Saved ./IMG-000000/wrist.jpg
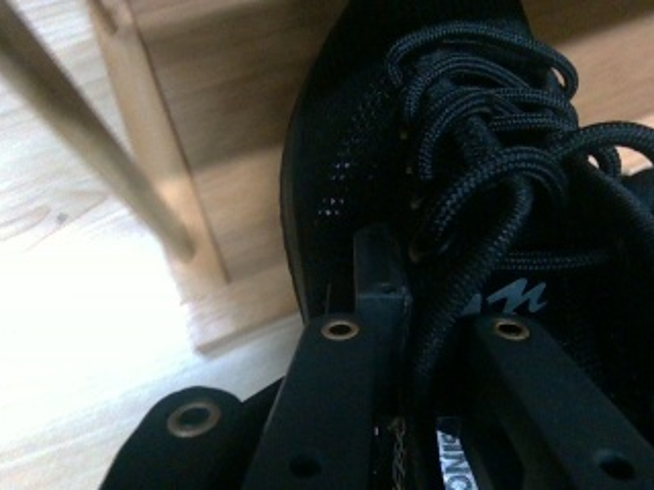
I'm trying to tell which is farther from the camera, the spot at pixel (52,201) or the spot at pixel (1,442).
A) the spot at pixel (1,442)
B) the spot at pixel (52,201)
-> B) the spot at pixel (52,201)
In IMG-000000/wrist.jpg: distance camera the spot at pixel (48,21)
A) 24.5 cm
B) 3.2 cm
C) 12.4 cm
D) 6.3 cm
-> A) 24.5 cm
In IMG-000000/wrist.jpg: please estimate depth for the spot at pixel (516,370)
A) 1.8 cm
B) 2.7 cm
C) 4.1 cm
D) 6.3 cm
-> D) 6.3 cm
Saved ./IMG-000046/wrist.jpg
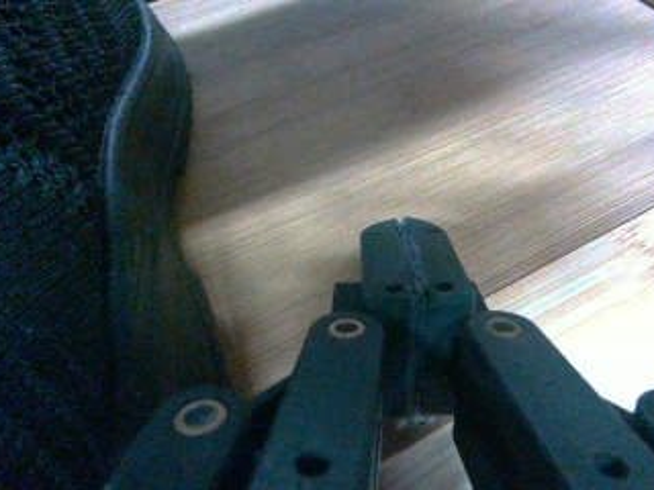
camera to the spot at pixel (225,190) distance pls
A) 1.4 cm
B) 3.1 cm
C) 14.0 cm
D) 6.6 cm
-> C) 14.0 cm
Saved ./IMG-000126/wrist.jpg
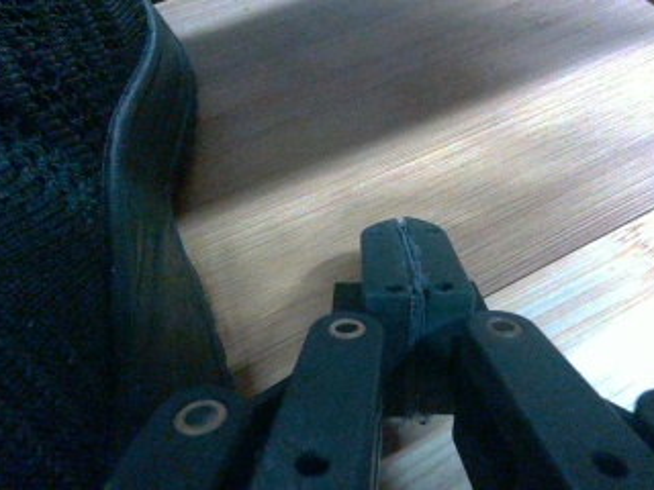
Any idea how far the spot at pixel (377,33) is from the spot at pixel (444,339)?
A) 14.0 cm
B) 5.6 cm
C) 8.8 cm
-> A) 14.0 cm
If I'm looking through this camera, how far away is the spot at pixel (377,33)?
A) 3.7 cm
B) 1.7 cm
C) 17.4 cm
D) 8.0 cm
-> C) 17.4 cm
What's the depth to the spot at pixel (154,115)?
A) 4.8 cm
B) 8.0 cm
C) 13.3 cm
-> C) 13.3 cm
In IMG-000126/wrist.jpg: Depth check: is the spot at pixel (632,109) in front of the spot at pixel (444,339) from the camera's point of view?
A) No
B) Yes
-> A) No
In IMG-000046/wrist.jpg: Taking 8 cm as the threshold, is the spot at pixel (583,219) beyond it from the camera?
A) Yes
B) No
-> A) Yes
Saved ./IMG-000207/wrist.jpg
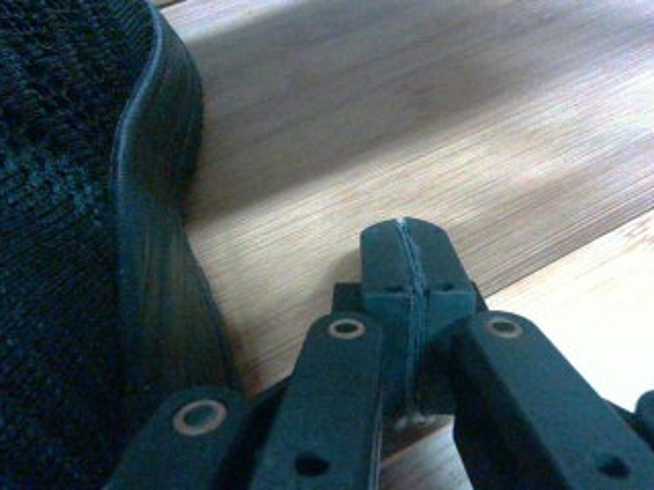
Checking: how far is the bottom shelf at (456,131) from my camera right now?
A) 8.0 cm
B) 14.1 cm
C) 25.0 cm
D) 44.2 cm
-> B) 14.1 cm
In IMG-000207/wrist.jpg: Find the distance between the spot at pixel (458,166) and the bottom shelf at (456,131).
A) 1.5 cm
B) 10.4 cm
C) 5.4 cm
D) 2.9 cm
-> A) 1.5 cm
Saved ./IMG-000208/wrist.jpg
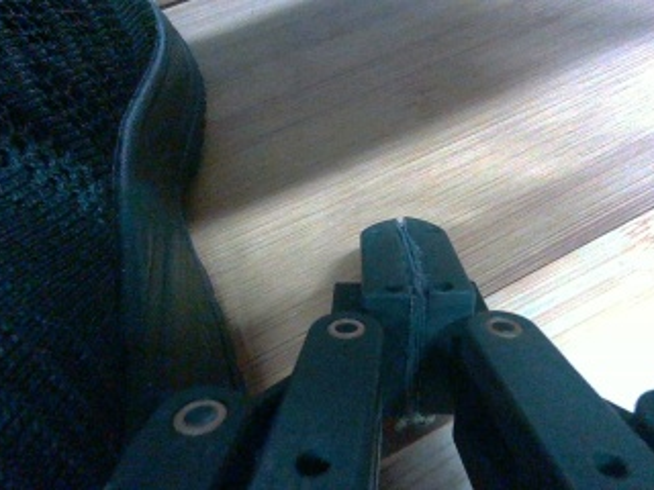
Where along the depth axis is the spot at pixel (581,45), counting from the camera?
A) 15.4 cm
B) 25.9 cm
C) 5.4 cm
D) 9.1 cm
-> A) 15.4 cm
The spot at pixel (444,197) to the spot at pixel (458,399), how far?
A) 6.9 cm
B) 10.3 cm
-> A) 6.9 cm
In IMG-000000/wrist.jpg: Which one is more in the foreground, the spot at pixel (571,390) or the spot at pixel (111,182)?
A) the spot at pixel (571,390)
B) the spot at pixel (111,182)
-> A) the spot at pixel (571,390)
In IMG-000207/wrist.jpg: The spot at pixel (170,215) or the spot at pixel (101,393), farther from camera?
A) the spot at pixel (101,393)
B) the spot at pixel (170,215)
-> B) the spot at pixel (170,215)
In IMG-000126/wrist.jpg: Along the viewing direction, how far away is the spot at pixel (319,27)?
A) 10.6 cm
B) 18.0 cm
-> B) 18.0 cm
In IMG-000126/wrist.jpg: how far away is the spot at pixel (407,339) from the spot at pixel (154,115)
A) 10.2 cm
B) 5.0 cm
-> A) 10.2 cm
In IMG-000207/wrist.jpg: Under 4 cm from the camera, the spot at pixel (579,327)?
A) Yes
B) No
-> B) No
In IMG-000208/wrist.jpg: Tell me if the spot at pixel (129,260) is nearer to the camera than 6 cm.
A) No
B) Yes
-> A) No
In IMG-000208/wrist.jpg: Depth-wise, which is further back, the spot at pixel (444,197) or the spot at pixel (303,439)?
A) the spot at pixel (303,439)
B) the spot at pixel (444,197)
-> B) the spot at pixel (444,197)
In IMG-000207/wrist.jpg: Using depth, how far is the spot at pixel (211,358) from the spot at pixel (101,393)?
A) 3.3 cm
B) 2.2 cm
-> B) 2.2 cm
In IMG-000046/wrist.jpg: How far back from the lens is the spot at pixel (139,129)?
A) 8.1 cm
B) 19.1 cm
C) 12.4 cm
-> C) 12.4 cm
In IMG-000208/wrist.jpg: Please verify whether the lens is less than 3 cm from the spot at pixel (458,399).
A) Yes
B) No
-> B) No
